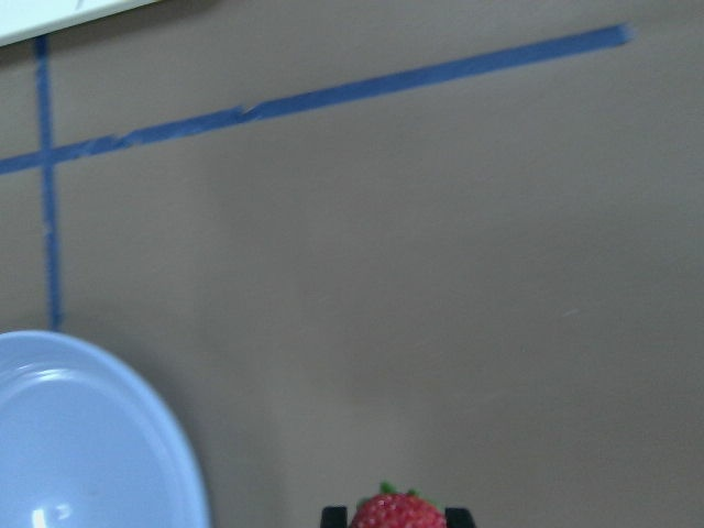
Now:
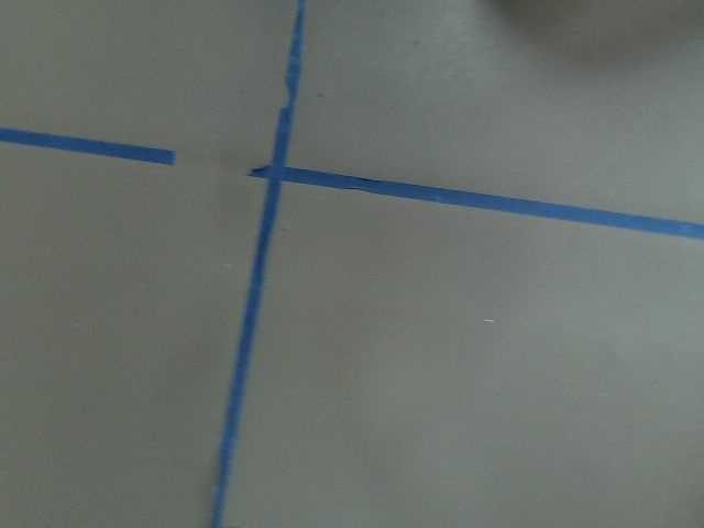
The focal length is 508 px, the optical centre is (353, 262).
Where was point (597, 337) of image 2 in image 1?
out of view
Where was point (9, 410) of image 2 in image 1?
[479, 463]
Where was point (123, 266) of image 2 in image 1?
[599, 204]
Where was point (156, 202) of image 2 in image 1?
[622, 98]
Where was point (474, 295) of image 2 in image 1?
out of view
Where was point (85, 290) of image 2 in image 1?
[547, 256]
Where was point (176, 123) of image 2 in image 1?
out of view
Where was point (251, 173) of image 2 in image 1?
out of view
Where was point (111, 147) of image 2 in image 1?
[525, 47]
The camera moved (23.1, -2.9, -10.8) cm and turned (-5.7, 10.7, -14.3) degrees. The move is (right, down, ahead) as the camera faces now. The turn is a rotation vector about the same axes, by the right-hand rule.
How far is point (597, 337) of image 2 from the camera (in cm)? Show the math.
Match in image 1: out of view, so can't triangulate
Depth: about 33.6 cm
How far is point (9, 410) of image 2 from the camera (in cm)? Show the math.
Match in image 1: (479, 463)
Lens distortion: small
With the camera's turn undone = (479, 463) rotated by (5.7, -10.7, 14.3) degrees = (336, 416)
Disparity in x = 336 - 9 = 327 px
Pixels from centre = 336 - 353 = -17 px
Depth = (focal length * move right - pixels from centre * move ahead) / disparity = (508 * 23.1 - (-17) * (-10.8)) / 327 = (11734.8 - 183.6) / 327 = 11551.2 / 327 = 35.3 cm
